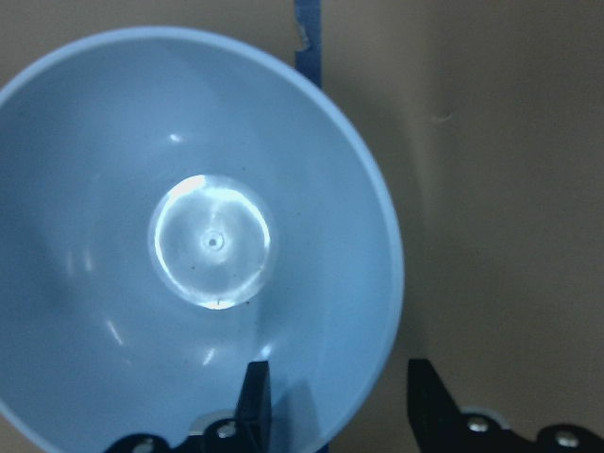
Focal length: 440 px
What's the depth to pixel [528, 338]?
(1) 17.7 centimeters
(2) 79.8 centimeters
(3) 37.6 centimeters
1
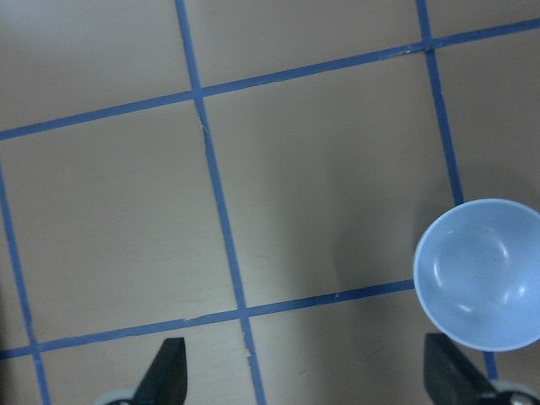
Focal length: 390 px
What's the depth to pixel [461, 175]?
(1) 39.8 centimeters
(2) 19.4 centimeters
1
